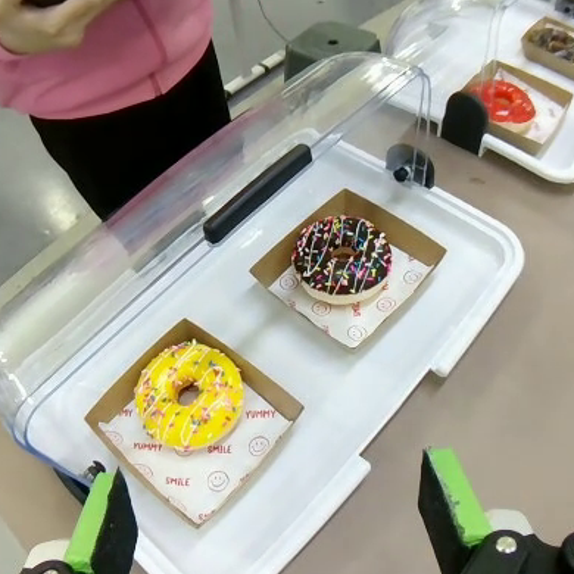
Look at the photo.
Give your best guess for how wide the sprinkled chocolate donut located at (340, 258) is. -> 9.2 centimetres.
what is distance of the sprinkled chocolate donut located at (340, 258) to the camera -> 48.4 centimetres.
